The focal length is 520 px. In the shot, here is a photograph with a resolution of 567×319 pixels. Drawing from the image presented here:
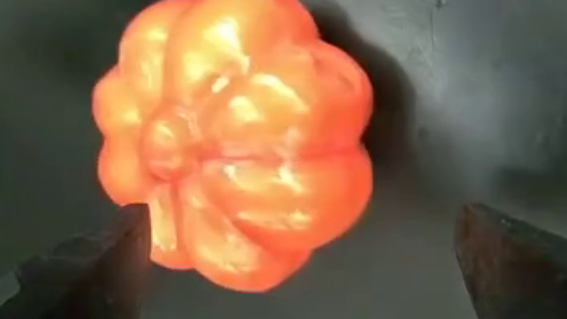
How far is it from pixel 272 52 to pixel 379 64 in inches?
2.14

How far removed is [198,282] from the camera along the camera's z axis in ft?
0.72

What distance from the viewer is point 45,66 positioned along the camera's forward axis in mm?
246

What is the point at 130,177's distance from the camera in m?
0.15

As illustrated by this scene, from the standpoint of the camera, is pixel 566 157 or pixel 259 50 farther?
pixel 566 157

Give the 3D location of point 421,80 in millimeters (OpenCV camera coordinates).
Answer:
(44, -25, 166)

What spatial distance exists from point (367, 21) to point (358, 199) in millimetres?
68

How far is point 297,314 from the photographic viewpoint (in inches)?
7.83

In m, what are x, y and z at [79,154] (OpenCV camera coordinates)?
(-0.096, -0.002, 0.243)

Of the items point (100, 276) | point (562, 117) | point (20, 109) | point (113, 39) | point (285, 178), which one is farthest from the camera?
point (20, 109)

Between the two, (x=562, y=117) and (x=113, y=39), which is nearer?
(x=562, y=117)

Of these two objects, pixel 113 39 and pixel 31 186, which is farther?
pixel 31 186

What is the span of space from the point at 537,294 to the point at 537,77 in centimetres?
8.9

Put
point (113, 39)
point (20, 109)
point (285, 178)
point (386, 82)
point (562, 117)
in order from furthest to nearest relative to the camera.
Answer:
point (20, 109)
point (113, 39)
point (386, 82)
point (562, 117)
point (285, 178)

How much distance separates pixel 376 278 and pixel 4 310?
0.14 metres

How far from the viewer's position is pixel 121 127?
0.481 feet

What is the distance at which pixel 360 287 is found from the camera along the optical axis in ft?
0.61

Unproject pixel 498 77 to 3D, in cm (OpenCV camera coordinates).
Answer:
(6.4, -2.4, 15.6)

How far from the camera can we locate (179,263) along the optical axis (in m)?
0.15

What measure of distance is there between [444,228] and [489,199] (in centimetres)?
1.7

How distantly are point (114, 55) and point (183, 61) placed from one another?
0.11m

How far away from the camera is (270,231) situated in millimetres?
130

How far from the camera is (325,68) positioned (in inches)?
5.07
